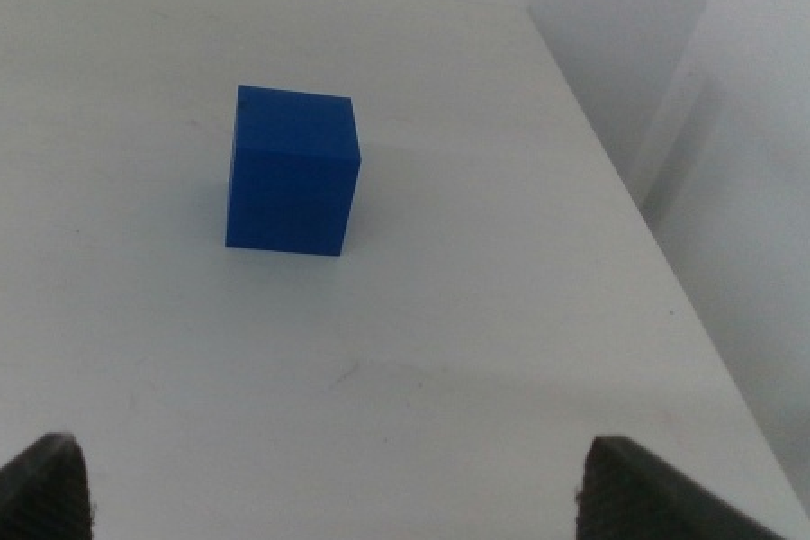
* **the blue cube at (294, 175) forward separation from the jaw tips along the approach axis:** 0.223 meters
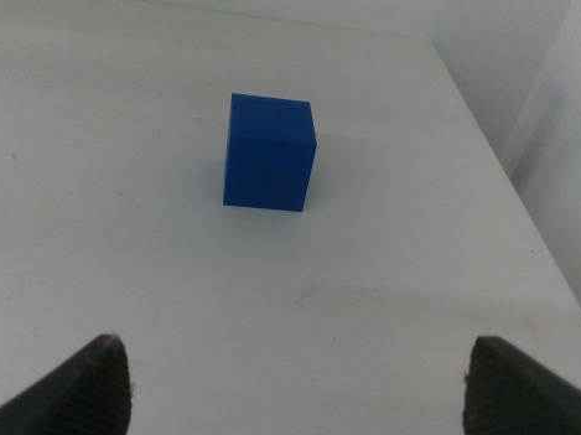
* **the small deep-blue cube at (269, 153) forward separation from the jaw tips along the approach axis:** 0.225 meters
